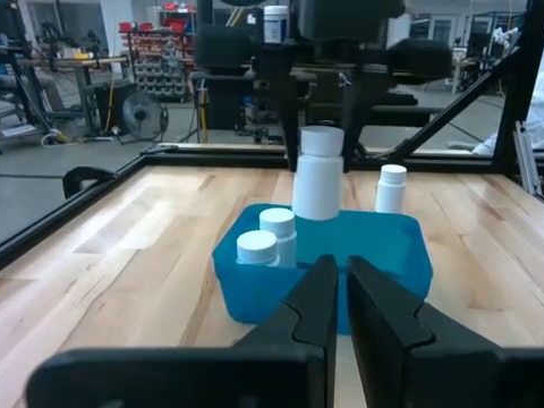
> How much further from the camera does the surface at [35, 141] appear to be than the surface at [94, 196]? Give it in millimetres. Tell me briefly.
About 3219 millimeters.
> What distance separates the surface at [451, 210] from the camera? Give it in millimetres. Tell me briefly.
It's 588 millimeters away.
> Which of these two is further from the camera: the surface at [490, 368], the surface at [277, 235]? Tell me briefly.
Farther: the surface at [277, 235]
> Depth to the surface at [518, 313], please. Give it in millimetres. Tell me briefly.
About 349 millimeters.
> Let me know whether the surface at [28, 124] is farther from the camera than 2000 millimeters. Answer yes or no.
yes
